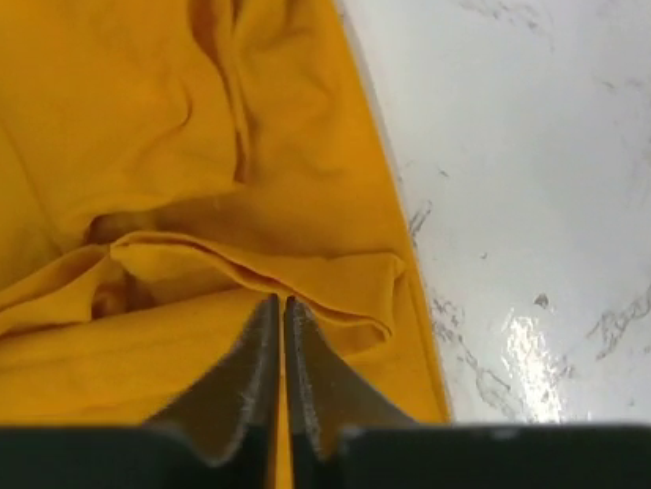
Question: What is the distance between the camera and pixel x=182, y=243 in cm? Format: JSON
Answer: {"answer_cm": 22.8}

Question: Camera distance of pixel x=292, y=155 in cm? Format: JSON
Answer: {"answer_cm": 25.1}

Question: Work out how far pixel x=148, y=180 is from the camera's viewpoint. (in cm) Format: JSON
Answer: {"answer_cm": 24.1}

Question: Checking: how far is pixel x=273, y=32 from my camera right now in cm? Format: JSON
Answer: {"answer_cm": 24.7}

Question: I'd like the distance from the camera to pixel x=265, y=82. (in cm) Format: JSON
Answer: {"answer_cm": 24.7}

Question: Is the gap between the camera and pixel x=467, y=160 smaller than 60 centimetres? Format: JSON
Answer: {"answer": true}

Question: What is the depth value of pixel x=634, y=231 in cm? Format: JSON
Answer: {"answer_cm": 24.1}

